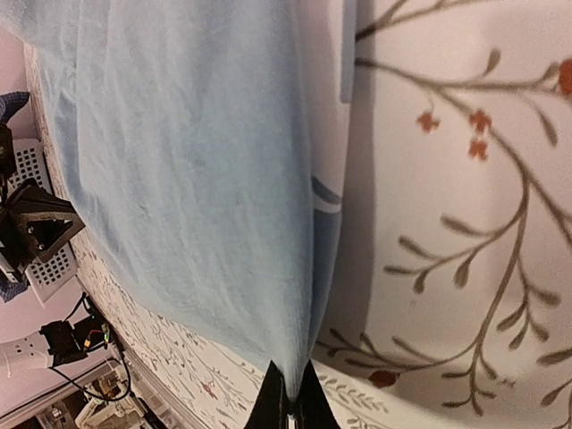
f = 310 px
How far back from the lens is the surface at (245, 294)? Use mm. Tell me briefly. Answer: In this image, the depth of the surface at (245, 294) is roughly 100 millimeters.
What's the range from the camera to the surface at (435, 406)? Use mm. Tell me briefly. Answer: The surface at (435, 406) lies at roughly 71 millimeters from the camera.
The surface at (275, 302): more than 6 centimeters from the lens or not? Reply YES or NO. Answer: YES
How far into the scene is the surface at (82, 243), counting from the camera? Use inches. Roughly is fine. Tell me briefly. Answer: The surface at (82, 243) is at a depth of 14 inches.
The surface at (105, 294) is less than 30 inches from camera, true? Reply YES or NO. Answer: YES
